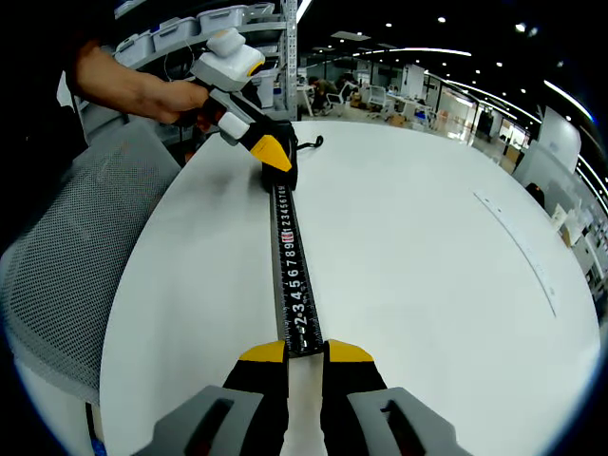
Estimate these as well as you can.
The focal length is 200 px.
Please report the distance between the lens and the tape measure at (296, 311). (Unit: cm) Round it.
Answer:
13 cm from the camera.
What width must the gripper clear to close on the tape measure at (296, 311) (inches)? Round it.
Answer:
I'd say 1 in.
